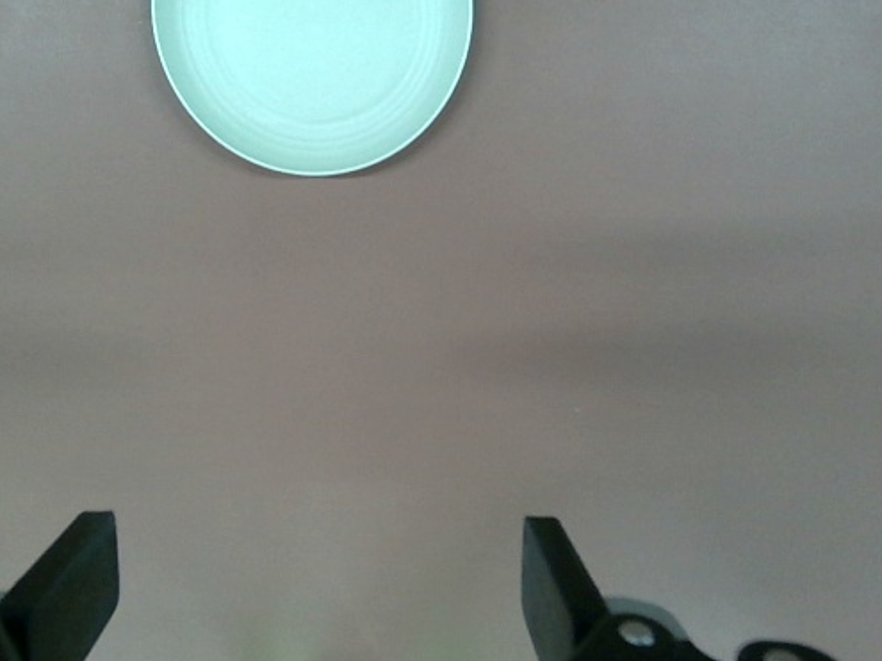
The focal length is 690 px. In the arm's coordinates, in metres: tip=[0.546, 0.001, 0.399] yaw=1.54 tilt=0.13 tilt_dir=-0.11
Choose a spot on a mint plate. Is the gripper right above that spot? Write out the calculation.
Mint plate: pixel (312, 9)
Spot straight below the gripper: (358, 232)
Error right in the image: about -0.030 m
Error up in the image: about 0.167 m
Image right, in the arm's axes = (cos(yaw), sin(yaw)) = (cos(1.54), sin(1.54)) = (0.031, 1.000)
Image up, in the arm's axes = (-sin(yaw), cos(yaw)) = (-1.000, 0.031)
Move = error right * image right + error up * image up = -0.030 * (0.031, 1.000) + 0.167 * (-1.000, 0.031) = (-0.168, -0.025) m
New position = tip + move = (0.546, 0.001) + (-0.168, -0.025) = (0.378, -0.024) m
Distance to move = sqrt((-0.168)^2 + (-0.025)^2) = 0.170 m
Lined up (within 0.02 m)? 0.170 >= 0.02, so no
